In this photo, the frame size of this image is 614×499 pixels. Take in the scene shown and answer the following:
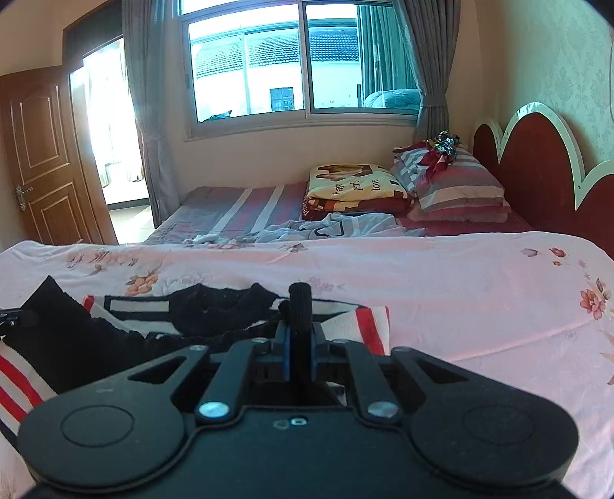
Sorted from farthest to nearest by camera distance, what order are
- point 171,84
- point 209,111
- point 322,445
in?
point 209,111, point 171,84, point 322,445

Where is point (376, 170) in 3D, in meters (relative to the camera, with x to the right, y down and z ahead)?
(0.406, -0.505, 1.493)

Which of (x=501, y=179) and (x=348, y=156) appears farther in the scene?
(x=348, y=156)

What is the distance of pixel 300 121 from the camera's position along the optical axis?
5.509 feet

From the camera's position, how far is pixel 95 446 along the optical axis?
36 millimetres

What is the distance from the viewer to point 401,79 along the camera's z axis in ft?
6.13

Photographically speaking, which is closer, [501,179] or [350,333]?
[350,333]

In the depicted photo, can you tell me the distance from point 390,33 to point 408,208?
5.478 ft

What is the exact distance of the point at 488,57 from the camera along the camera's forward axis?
3.846 feet

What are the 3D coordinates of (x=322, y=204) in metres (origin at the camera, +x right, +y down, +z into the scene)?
(0.088, -0.252, 1.238)

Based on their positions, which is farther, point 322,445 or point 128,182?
point 128,182

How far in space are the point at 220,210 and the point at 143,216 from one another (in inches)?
75.78

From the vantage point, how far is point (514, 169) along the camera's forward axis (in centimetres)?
113.7

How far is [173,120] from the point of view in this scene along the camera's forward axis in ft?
5.46

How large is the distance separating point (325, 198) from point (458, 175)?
60.8cm

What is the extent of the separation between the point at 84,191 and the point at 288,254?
2413 mm

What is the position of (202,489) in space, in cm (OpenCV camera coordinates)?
(-1.7, 3.8, 3.4)

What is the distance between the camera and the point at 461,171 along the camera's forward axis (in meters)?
1.09

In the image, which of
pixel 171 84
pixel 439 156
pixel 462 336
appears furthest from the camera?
pixel 171 84

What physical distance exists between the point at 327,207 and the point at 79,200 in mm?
2106

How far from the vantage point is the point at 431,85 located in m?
1.37

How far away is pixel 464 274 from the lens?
0.39m

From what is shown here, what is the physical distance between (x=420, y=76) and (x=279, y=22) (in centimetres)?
101.1
